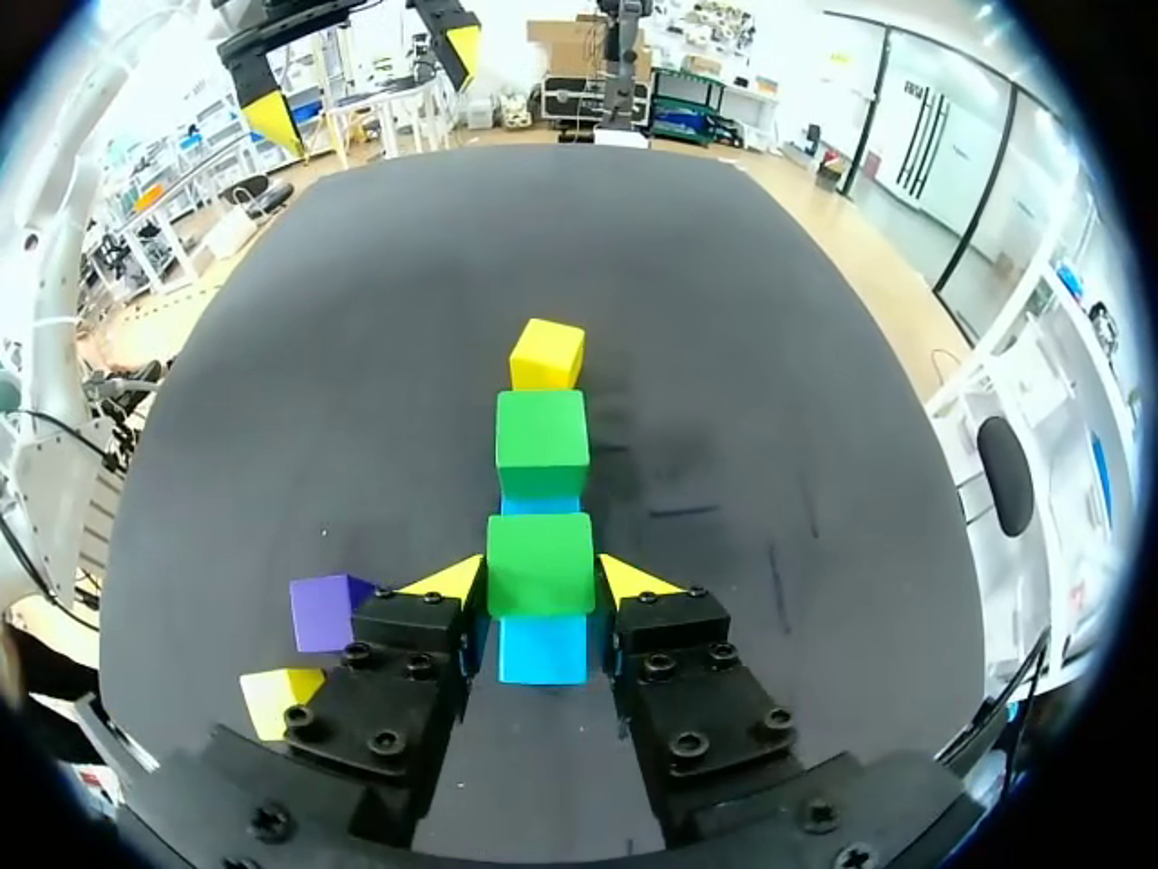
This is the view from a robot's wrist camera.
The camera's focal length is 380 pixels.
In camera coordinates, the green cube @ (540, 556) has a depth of 3.8 inches.
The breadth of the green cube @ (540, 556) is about 1.1 inches.
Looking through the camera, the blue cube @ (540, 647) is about 4.5 inches away.
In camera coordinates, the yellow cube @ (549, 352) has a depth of 7.3 inches.
